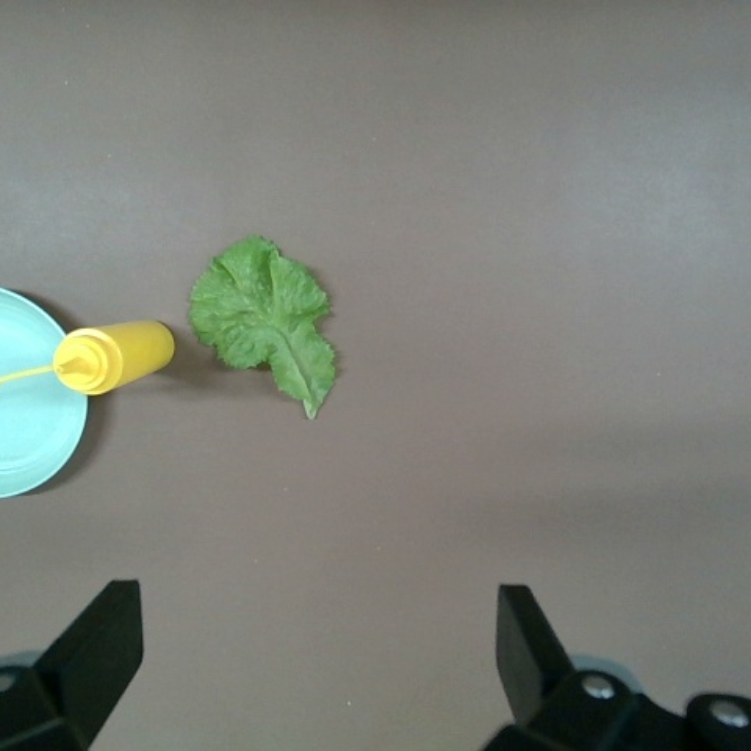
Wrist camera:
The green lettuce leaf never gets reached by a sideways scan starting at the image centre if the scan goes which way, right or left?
Right.

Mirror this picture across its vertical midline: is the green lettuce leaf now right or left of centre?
Right.

